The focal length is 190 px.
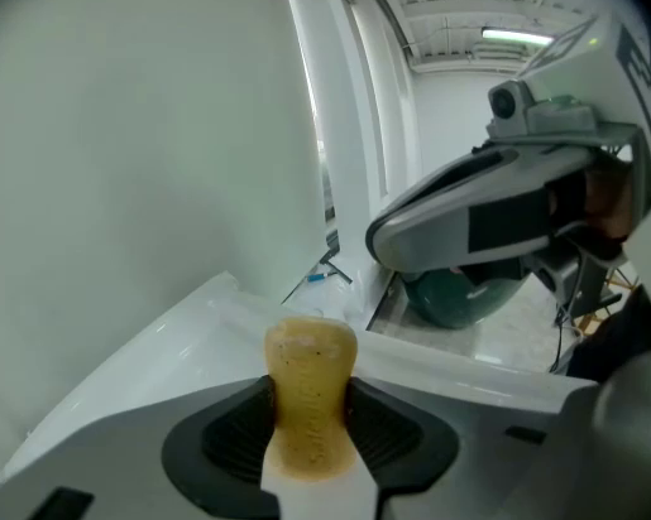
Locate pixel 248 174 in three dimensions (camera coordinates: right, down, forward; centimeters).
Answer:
(-24.2, -28.1, 56.8)

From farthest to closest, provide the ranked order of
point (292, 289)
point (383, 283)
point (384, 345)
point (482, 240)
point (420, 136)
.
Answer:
point (420, 136) > point (383, 283) > point (292, 289) > point (384, 345) > point (482, 240)

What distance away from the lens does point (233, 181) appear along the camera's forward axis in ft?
1.710

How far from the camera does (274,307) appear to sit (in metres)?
0.251

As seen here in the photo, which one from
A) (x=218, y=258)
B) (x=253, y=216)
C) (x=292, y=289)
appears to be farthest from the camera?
(x=292, y=289)

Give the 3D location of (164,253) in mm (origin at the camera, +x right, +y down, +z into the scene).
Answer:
(-373, -26, 361)

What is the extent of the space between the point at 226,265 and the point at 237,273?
4.8 centimetres

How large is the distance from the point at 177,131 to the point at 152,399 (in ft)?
1.825

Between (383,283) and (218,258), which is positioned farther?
(383,283)

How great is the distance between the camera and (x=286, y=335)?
0.287 feet

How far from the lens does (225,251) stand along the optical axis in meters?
0.524

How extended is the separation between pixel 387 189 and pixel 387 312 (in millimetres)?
1259

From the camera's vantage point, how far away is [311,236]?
0.992 m

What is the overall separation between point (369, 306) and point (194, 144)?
3.592 ft

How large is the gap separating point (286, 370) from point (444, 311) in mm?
1160

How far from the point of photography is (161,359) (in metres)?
0.182

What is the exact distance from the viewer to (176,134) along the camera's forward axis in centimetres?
34.9

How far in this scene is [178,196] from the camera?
382 mm

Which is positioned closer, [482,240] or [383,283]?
[482,240]

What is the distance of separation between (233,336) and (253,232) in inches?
17.88

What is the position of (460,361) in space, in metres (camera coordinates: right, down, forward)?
(0.131, 0.092, 0.147)

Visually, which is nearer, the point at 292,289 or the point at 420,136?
the point at 292,289

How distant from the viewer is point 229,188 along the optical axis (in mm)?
512
